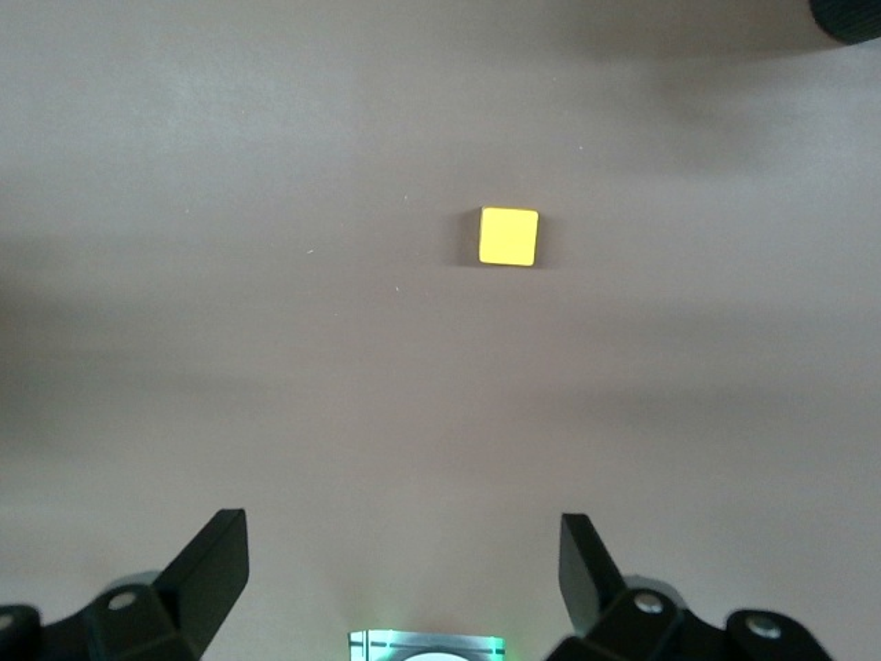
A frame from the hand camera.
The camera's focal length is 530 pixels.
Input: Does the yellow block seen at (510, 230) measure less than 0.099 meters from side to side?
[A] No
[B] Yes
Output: [B] Yes
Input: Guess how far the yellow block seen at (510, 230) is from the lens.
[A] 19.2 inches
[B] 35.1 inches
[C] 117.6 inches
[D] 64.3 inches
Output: [A] 19.2 inches
